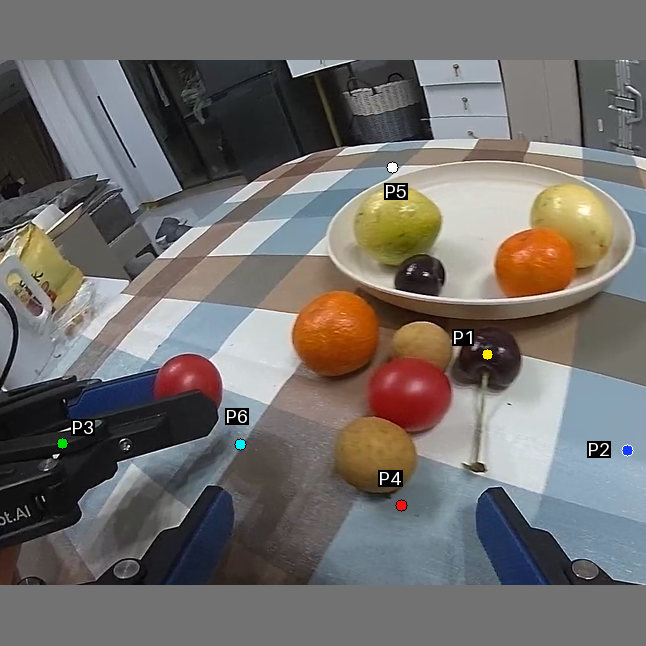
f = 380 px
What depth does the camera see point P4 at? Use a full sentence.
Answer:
Along the camera's viewing axis, point P4 is 109mm out.
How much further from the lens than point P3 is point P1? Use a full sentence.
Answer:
How much farther point P1 is than point P3 from the camera: 32mm.
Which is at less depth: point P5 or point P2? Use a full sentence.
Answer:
Of point P2 and point P5, the one nearer the lens is point P2.
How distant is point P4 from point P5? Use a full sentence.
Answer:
The real-world distance between point P5 and point P4 is approximately 354mm.
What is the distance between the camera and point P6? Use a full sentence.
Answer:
The range from the camera to point P6 is 155mm.
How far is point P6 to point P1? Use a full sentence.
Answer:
The estimated distance from point P1 to point P6 is 107mm.
